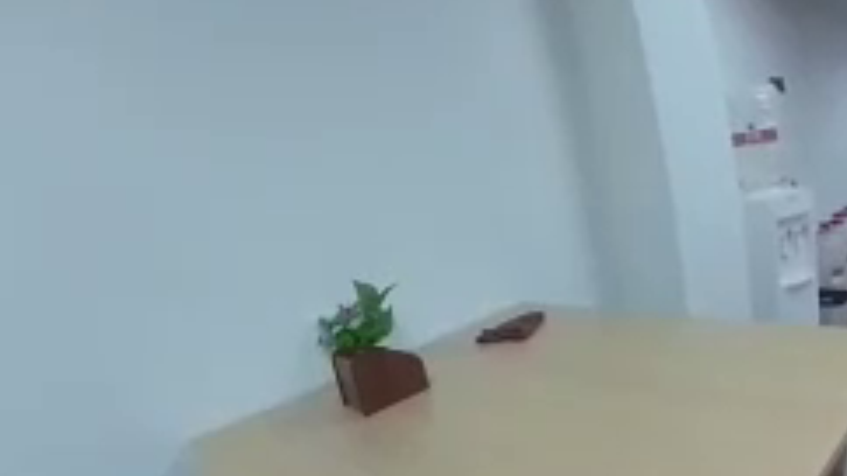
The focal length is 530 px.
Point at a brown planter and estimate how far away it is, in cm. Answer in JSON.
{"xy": [376, 383], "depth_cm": 96.3}
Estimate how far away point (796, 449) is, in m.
0.542
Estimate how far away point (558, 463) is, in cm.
67.1
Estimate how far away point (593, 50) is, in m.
1.515
